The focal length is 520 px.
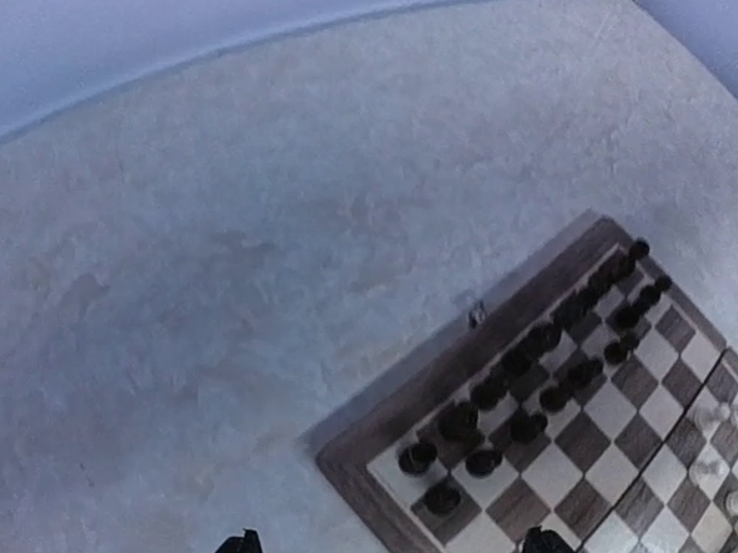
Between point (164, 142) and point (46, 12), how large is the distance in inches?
6.51

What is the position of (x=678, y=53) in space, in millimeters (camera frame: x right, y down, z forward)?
(418, -311, 583)

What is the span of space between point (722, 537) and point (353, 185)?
0.37 m

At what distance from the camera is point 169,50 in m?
0.46

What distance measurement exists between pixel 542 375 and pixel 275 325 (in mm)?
173

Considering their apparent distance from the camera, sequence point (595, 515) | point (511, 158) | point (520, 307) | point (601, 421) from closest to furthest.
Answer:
point (595, 515) → point (601, 421) → point (520, 307) → point (511, 158)

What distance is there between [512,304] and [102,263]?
28.6cm

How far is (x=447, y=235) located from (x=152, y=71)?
33.0 cm

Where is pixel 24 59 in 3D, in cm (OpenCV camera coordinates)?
(-30.7, -19.6, 36.8)

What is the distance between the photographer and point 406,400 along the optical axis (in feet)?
0.97

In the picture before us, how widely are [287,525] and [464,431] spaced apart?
0.12m

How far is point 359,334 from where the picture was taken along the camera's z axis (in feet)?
1.11

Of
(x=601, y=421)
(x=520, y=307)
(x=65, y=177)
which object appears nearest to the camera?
(x=601, y=421)

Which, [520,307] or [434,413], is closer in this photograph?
[434,413]

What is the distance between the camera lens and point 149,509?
26.8 cm

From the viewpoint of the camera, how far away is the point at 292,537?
0.27 metres

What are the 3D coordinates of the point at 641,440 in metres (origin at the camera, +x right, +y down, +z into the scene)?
(0.176, 0.104, 0.293)

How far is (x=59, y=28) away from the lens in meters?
0.37

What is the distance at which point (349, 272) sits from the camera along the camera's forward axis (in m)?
0.36

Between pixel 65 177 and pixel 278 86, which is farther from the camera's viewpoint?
pixel 278 86

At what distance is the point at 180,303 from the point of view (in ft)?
1.09

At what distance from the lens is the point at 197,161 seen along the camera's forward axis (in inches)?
15.39

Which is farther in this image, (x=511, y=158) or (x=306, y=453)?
(x=511, y=158)
